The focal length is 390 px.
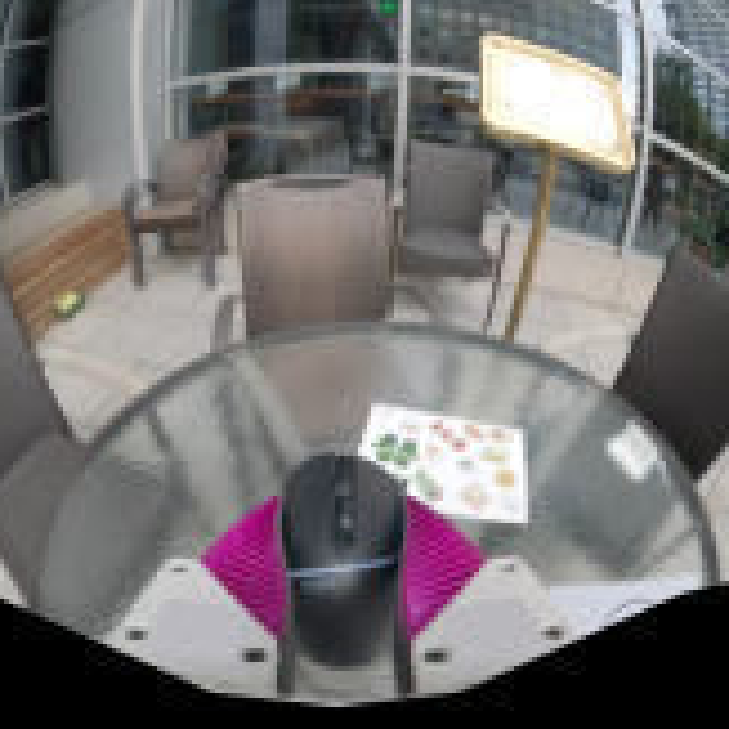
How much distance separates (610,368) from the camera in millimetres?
1960

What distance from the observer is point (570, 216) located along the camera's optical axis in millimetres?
2542

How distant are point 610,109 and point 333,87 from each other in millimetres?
2250

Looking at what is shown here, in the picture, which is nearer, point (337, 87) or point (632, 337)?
point (632, 337)

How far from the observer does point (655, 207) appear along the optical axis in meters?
2.24

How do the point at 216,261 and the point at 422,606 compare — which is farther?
the point at 216,261

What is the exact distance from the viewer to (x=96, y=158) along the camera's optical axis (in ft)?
7.41

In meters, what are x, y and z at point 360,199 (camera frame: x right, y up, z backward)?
(-0.009, 0.546, -1.216)

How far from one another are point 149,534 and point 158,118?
9.912ft

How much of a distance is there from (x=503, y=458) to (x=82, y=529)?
52.9 centimetres

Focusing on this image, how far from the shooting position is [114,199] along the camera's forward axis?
2.45m

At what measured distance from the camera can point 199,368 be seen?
1.905 feet

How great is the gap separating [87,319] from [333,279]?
1875mm

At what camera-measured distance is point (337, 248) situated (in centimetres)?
124.7

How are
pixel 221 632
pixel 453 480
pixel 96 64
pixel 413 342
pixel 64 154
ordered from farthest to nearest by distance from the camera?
pixel 64 154, pixel 96 64, pixel 413 342, pixel 453 480, pixel 221 632

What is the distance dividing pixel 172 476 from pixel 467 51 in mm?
2793

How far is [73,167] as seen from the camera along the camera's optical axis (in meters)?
2.32

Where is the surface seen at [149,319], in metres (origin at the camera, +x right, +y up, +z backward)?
(-1.289, 0.265, -2.100)

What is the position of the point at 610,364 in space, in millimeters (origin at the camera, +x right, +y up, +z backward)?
(1469, -12, -1991)

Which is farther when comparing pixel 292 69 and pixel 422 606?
pixel 292 69

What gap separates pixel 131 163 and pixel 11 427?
7.967 feet

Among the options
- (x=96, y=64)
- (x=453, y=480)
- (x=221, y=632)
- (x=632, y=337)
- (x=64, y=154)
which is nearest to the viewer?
(x=221, y=632)

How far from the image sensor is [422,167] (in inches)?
84.51
